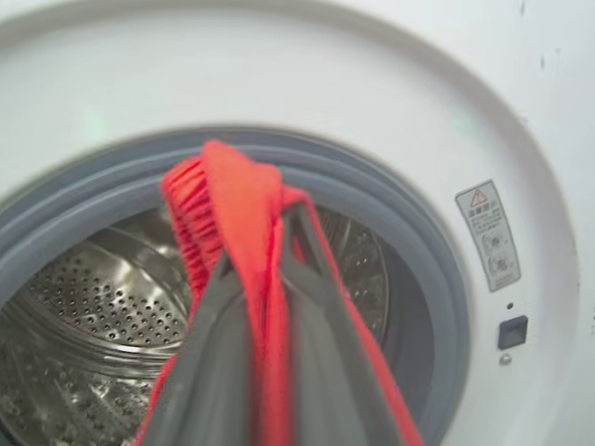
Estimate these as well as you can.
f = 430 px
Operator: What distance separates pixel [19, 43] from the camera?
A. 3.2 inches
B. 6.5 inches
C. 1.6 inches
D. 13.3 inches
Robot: B
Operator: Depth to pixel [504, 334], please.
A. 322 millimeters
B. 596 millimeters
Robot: A
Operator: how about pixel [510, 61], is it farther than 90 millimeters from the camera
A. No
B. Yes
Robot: B
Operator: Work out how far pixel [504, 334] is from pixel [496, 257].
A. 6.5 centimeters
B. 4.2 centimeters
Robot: A
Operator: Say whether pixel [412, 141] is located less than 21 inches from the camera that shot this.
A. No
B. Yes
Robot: B
